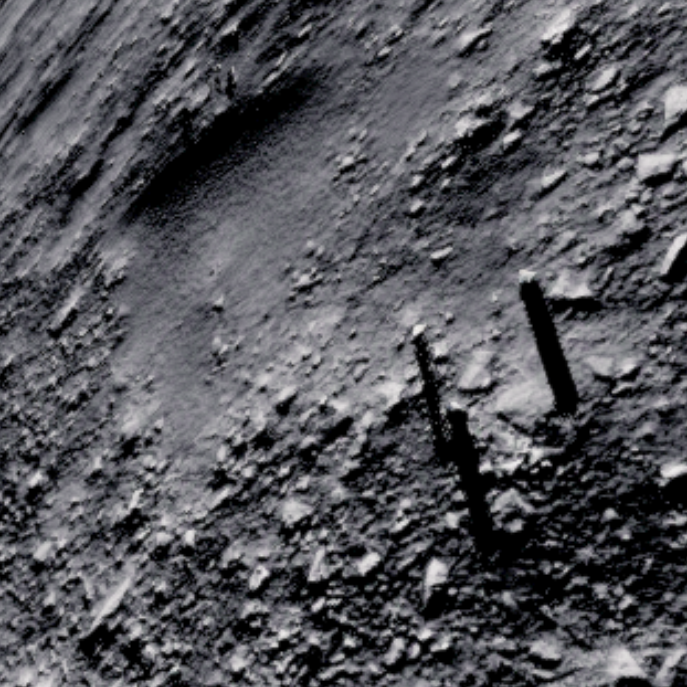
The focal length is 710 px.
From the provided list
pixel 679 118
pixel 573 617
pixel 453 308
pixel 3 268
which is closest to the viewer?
pixel 573 617

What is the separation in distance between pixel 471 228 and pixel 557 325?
0.33 m

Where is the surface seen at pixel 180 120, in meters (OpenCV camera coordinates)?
(-0.76, -1.04, 3.12)

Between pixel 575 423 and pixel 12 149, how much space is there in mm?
6101

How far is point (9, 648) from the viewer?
7.08ft

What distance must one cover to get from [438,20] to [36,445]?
6.86ft

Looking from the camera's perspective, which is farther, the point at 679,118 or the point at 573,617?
the point at 679,118

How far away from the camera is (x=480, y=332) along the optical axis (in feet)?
4.48

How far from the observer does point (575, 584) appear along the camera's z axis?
3.50 feet

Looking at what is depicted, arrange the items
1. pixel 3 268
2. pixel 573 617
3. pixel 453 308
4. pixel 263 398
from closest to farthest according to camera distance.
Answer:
pixel 573 617, pixel 453 308, pixel 263 398, pixel 3 268

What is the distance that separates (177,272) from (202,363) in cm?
52

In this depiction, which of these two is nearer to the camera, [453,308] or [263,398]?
[453,308]

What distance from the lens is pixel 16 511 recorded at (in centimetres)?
256

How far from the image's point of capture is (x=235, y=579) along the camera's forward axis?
5.15 feet

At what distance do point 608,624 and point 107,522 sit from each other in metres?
1.48

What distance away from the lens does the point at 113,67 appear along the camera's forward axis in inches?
181

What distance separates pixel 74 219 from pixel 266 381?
2.39 metres

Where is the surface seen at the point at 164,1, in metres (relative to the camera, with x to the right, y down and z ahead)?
(-1.20, -2.29, 4.42)

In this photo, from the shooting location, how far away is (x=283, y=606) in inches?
56.6

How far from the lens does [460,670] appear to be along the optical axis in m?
1.13

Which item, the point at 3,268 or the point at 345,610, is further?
the point at 3,268

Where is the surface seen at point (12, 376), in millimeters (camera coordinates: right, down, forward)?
(-1587, 150, 3268)

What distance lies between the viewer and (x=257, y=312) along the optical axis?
195cm
